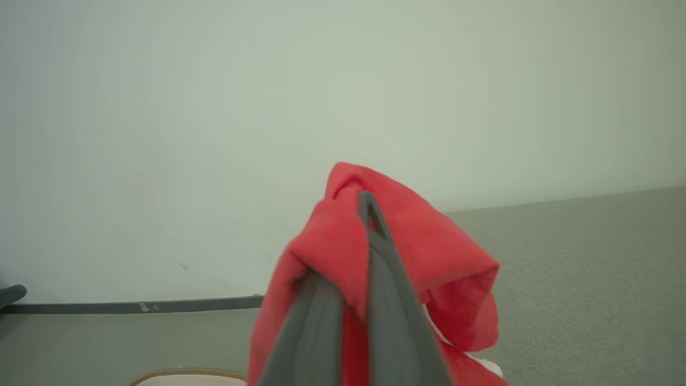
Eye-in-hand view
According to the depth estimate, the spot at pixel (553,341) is 26.4 centimetres from the camera.
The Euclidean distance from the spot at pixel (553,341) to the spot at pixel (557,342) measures 0.4 centimetres.
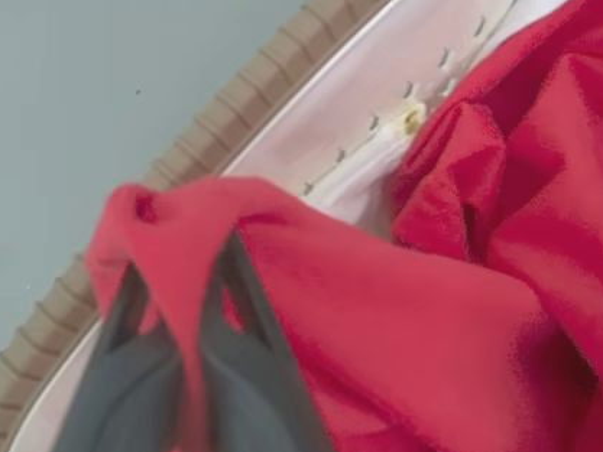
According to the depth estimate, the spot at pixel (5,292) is 30.2 centimetres from the camera.
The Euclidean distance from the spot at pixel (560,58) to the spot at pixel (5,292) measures 23.9 centimetres.
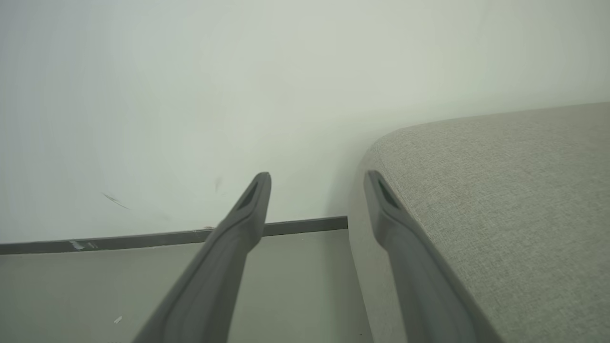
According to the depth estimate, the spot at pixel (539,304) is 13.5 centimetres from the camera.
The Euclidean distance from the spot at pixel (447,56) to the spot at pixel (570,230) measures 31.1 centimetres.
